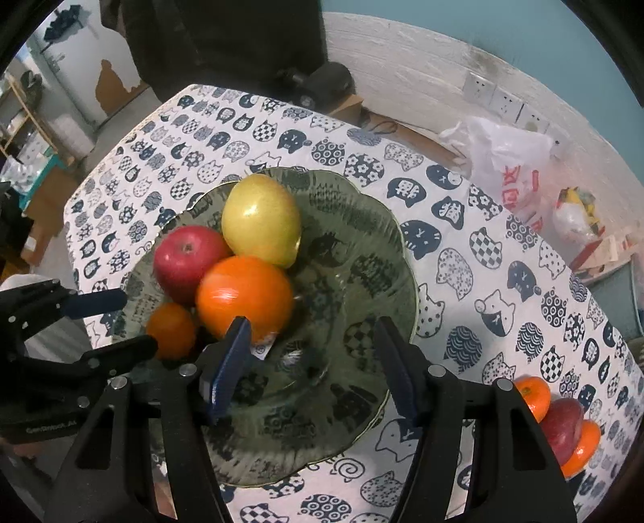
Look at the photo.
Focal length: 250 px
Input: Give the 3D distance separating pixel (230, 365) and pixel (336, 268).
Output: 0.133 m
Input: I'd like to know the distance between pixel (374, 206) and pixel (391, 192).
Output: 0.084 m
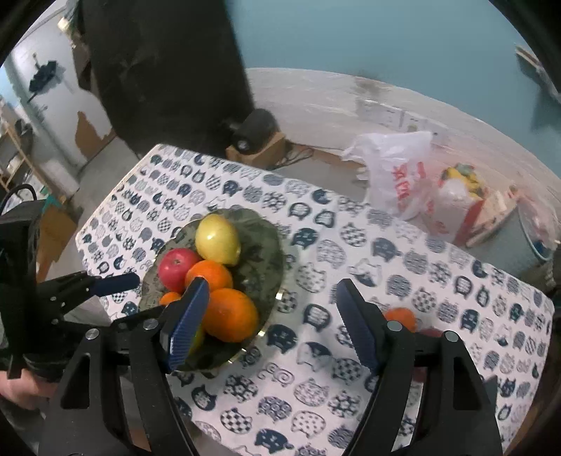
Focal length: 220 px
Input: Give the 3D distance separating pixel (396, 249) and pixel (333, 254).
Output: 0.098 m
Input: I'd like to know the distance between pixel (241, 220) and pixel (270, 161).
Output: 0.700 m
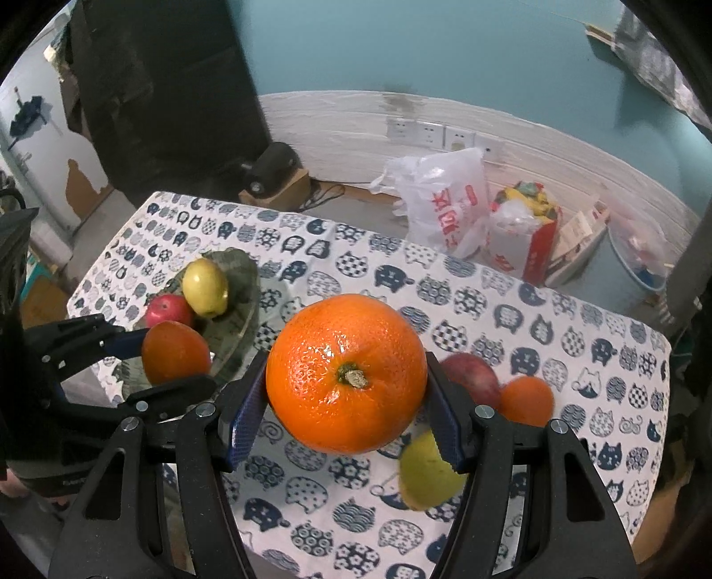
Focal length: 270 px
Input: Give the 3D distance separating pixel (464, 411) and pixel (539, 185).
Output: 0.727 m
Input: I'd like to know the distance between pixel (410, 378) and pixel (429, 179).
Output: 0.654 m
